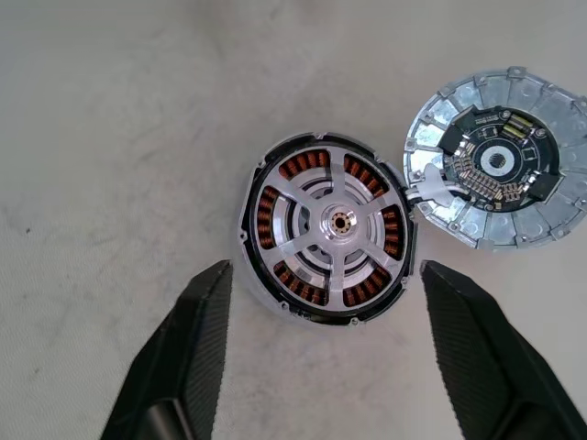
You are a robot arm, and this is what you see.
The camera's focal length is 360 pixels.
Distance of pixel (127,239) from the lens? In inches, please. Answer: 6.4 in
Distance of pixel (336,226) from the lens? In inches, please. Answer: 6.7 in
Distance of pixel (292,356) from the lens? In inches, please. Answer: 6.8 in
